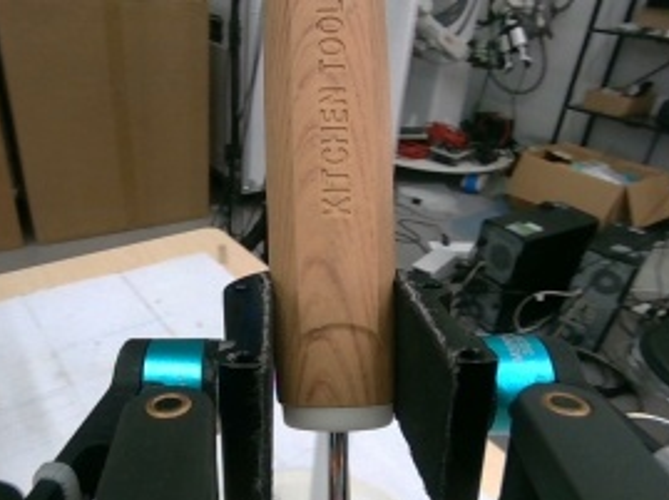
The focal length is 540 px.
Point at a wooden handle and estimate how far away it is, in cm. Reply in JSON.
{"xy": [329, 150], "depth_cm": 9.5}
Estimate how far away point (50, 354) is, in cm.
60.2
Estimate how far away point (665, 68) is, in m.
2.826
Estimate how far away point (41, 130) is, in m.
1.958
